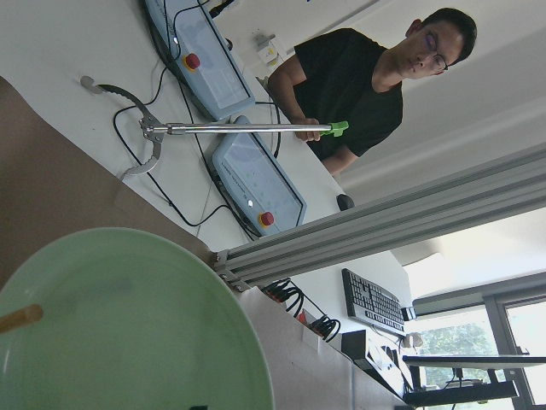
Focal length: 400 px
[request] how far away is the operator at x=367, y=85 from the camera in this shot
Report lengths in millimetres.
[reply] about 1441 millimetres
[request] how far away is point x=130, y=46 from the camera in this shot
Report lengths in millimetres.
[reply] about 733 millimetres
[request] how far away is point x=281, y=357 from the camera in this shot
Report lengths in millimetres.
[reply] about 619 millimetres
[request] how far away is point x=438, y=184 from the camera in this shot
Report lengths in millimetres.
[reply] about 411 millimetres
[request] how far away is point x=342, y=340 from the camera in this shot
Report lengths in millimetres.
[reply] about 1052 millimetres
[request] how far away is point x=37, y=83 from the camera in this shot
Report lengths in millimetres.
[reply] about 545 millimetres
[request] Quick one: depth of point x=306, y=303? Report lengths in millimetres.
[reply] about 957 millimetres
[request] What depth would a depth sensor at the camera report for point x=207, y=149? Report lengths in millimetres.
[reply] about 825 millimetres
